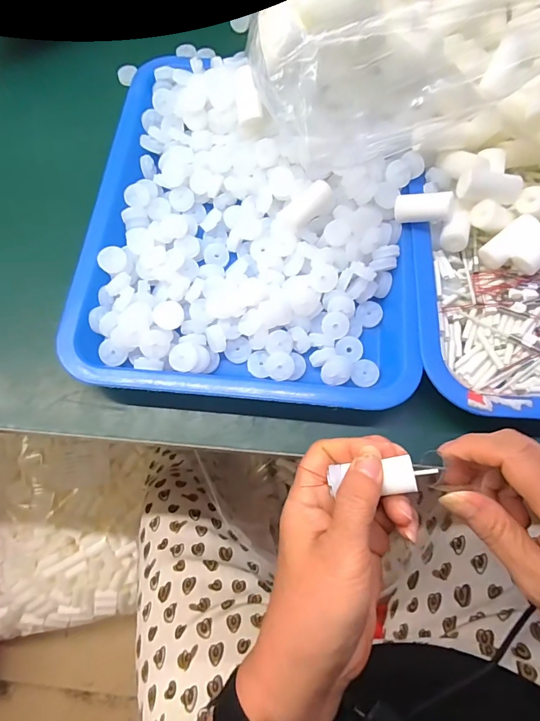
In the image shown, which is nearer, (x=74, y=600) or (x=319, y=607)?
(x=319, y=607)

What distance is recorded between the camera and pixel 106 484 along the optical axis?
78.3 cm

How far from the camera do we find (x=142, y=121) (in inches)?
14.68

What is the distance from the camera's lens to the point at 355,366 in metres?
0.308

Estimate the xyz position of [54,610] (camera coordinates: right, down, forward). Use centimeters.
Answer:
(-40.3, 46.7, 76.4)

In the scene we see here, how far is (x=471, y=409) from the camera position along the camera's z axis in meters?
0.275

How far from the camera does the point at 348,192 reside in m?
0.323

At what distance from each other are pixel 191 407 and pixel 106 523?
1.962ft

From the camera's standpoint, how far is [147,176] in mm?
365

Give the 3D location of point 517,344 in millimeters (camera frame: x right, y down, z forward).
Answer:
(185, -12, 305)

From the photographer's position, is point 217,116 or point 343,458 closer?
point 343,458

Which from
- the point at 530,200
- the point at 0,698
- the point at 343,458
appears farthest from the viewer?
the point at 0,698

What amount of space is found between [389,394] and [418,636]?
0.291 m

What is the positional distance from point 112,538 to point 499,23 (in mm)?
909

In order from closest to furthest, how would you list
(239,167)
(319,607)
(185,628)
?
(319,607)
(239,167)
(185,628)

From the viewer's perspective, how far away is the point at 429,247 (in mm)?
321

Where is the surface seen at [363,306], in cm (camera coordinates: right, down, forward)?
(7.5, -4.3, 32.8)

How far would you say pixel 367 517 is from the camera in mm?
210

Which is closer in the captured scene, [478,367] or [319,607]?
[319,607]

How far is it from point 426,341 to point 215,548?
36.9 cm

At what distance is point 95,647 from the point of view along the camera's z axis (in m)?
0.904

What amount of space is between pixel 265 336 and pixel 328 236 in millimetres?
94

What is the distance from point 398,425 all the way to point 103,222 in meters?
0.285
